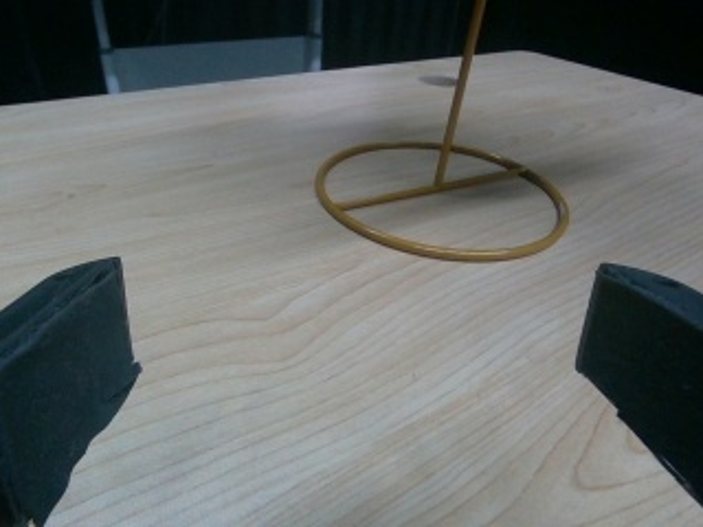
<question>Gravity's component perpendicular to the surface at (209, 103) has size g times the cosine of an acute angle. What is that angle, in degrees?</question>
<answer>0°</answer>
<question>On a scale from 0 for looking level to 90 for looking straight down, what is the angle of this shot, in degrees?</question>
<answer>35°</answer>
